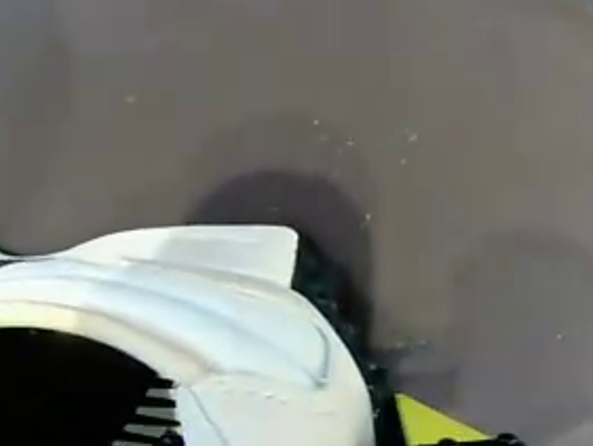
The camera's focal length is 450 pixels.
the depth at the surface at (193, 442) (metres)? 0.066
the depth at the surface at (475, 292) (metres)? 0.160
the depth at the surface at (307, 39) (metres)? 0.158
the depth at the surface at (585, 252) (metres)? 0.161
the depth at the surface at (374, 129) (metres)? 0.158
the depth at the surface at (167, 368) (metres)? 0.073
